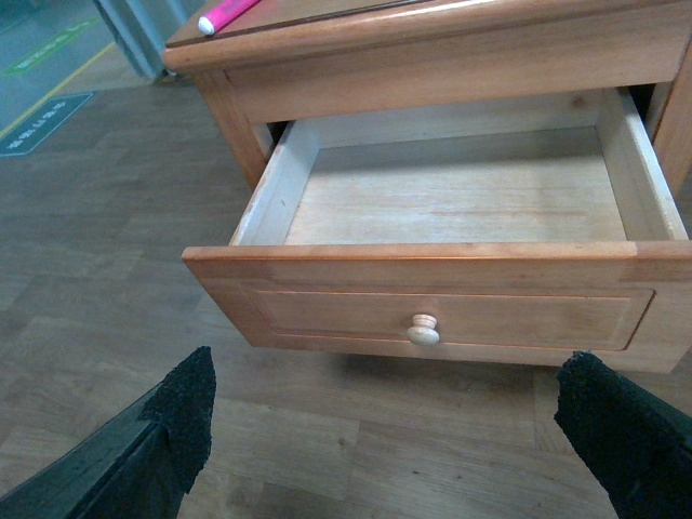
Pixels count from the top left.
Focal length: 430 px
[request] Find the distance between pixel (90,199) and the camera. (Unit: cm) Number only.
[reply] 123.3
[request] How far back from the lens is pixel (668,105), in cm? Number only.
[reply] 33.7
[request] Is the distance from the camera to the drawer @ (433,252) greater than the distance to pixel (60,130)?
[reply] No.
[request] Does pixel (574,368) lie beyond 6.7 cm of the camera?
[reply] Yes.
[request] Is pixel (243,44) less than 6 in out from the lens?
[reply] No.
